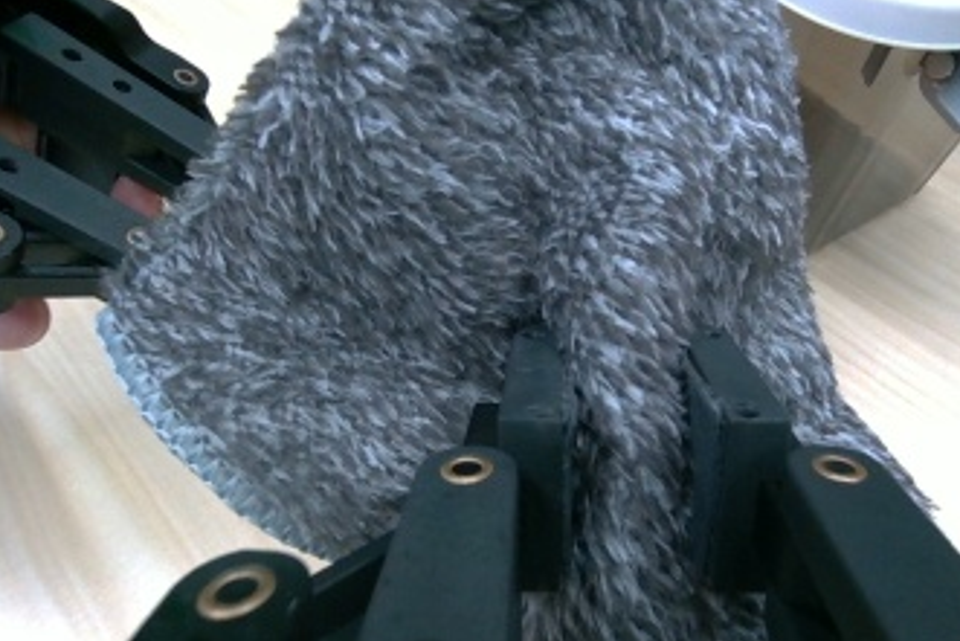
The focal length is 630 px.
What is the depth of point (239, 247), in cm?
9.3
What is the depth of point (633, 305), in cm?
8.8
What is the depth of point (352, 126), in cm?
9.1
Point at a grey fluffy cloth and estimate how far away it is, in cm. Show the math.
Location: (506, 160)
Endpoints: (102, 326), (816, 326)
Apparent size = 816 - 102 = 714 px
Physical size ≈ 11.7 cm
Distance from the camera = focal length * physical size / apparent size = 630 * 11.7 / 714 = 10.3 cm
